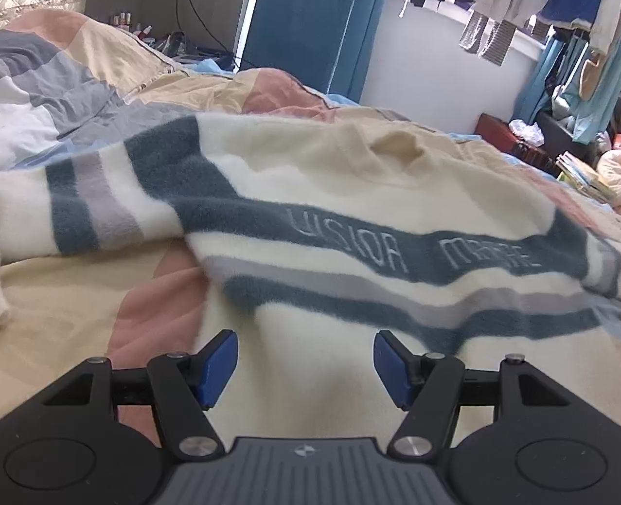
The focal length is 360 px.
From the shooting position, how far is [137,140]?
350 mm

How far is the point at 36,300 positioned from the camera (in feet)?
0.678

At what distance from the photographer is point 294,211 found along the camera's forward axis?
0.342 m

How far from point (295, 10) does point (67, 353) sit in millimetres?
1320

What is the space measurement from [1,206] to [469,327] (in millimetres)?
416

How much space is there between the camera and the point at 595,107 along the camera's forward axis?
3.656 ft

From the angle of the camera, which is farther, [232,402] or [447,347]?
[447,347]

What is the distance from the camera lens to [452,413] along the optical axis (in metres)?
0.070

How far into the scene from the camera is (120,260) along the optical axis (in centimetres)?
26.0

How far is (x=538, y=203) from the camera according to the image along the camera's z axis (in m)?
0.437

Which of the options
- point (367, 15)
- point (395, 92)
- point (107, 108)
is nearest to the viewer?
point (107, 108)

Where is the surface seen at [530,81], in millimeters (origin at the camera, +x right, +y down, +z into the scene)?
(1406, -1092, 1845)

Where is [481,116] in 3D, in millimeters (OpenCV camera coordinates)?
(1107, -881, 2078)

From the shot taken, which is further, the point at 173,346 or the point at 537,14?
the point at 537,14

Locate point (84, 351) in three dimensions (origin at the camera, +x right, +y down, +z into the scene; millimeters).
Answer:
(-142, 62, 194)

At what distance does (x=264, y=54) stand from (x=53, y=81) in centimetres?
94.8

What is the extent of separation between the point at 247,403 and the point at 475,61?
2.352 metres

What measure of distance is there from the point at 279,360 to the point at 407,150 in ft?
1.338

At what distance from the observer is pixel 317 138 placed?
460 millimetres

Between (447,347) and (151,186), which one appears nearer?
(447,347)

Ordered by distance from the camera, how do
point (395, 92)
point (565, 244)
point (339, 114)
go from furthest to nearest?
point (395, 92) > point (339, 114) > point (565, 244)

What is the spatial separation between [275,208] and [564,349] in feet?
1.027

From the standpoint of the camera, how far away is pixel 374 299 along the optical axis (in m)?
0.265
